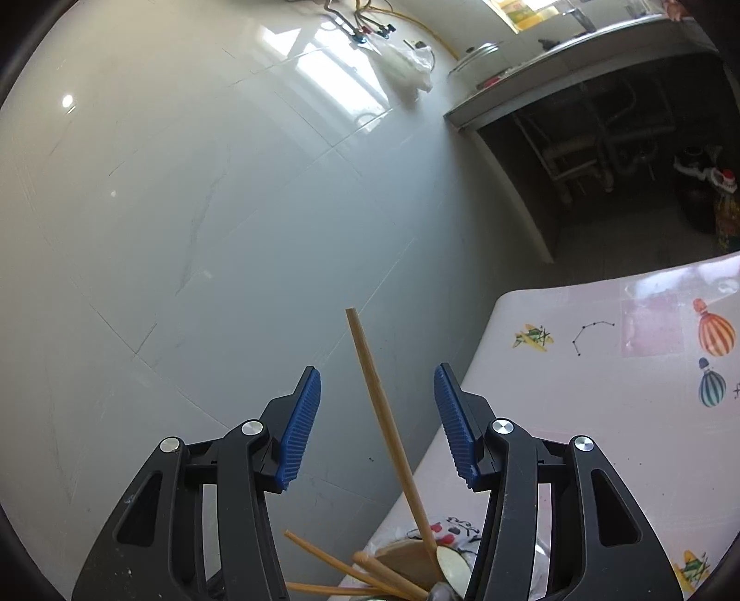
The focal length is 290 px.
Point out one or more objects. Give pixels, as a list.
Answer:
- chopsticks [384, 425]

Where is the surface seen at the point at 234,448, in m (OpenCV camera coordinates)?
(-0.040, 0.040, 0.065)

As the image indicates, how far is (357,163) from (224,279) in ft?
1.317

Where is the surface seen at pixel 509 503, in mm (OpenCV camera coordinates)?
(30, 45, 48)

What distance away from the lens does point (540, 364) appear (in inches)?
13.59

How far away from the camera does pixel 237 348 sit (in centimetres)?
46.3

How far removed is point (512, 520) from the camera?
1.68 inches

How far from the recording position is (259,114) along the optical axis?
488mm

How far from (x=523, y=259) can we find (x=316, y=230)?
82.5 cm

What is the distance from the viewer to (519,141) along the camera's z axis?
101.5cm

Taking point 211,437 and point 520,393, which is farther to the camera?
point 211,437

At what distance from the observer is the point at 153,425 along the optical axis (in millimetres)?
357

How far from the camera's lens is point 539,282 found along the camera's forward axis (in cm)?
107.1

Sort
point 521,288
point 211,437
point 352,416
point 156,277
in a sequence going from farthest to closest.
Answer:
point 521,288, point 352,416, point 211,437, point 156,277

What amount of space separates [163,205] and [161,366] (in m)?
0.291

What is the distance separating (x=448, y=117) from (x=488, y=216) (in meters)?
0.379

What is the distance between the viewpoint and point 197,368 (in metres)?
0.420

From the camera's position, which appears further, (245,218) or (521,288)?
(521,288)
